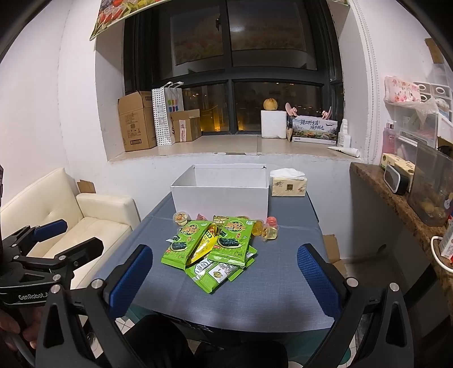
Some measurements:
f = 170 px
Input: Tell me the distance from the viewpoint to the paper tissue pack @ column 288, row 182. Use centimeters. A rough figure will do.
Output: 61 centimeters
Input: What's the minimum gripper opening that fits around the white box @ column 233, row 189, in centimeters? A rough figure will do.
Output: 28 centimeters
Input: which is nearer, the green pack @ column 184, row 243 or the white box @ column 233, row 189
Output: The green pack
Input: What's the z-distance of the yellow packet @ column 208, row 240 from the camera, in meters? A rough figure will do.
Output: 0.40 meters
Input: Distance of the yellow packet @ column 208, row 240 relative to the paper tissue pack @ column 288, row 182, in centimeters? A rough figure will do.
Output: 38 centimeters
